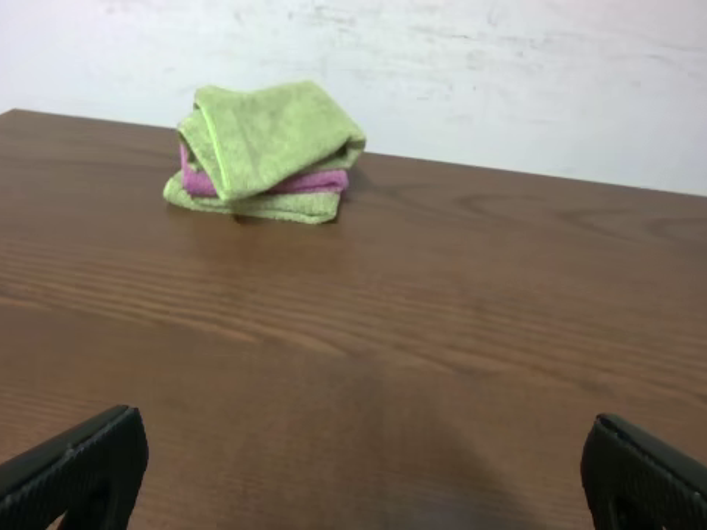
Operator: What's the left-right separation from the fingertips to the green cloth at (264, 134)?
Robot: Left: 90 millimeters
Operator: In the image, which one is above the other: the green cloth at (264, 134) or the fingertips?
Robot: The green cloth at (264, 134)
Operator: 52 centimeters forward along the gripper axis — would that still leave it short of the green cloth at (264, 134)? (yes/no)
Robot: No
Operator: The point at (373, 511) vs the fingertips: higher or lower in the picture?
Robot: Lower
